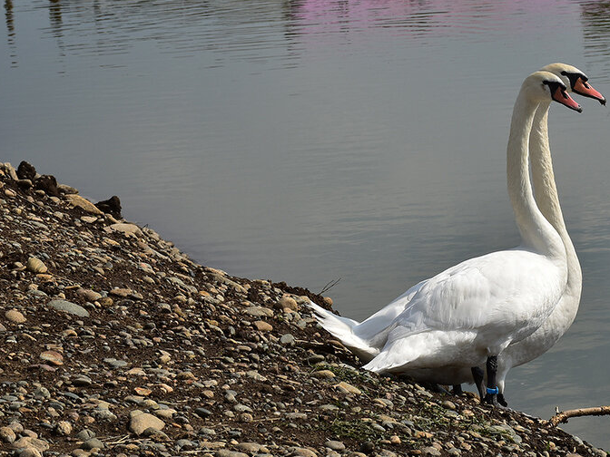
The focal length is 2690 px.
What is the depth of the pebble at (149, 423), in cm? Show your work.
Edge pixels: (129, 423), (165, 423)
Actual span ≈ 15.6 cm
Span in the image = 165 − 129 = 36 px
Depth = focal length × actual span ÷ span in the image = 2690 × 15.6 ÷ 36 = 1165.7 cm
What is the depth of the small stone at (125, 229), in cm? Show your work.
Edge pixels: (105, 228), (141, 232)
Actual span ≈ 26.3 cm
Span in the image = √((141 − 105)² + (232 − 228)²) = 36 px
Depth = focal length × actual span ÷ span in the image = 2690 × 26.3 ÷ 36 = 1965.2 cm
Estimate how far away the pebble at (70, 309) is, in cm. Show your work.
Edge pixels: (47, 302), (89, 313)
Actual span ≈ 23.5 cm
Span in the image = √((89 − 47)² + (313 − 302)²) = 43 px
Depth = focal length × actual span ÷ span in the image = 2690 × 23.5 ÷ 43 = 1470.1 cm
